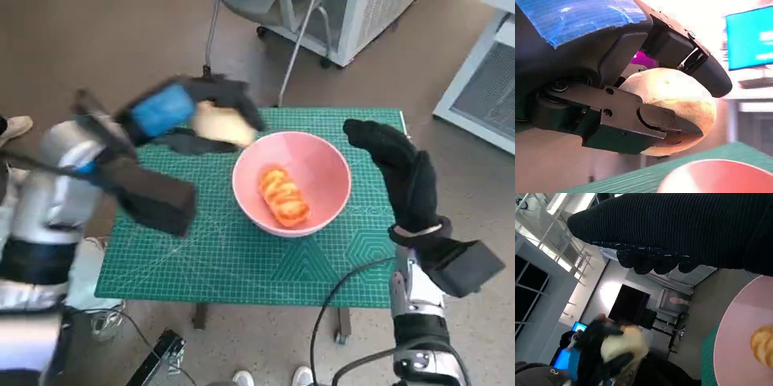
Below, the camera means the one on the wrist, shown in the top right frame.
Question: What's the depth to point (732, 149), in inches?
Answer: I'd say 19.1 inches.

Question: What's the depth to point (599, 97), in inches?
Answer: I'd say 2.7 inches.

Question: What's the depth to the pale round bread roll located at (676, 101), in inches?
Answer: I'd say 4.1 inches.

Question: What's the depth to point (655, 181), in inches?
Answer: I'd say 15.8 inches.

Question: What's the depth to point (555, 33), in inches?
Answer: I'd say 2.0 inches.

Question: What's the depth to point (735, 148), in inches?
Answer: I'd say 19.1 inches.

